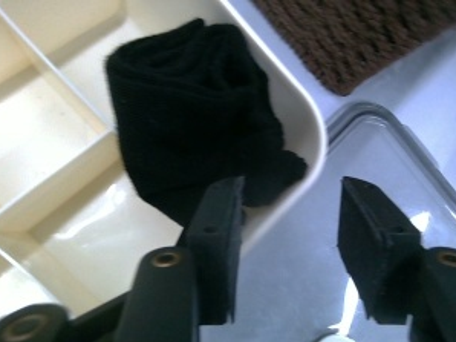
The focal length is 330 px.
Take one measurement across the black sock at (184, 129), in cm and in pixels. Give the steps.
Real size ≈ 6.3 cm
Endpoints: (123, 157), (268, 91)
Apparent size = √((268 − 123)² + (157 − 91)²) = 159 px
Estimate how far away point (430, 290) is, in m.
0.064
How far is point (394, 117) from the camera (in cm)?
23.5
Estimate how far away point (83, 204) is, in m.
0.164
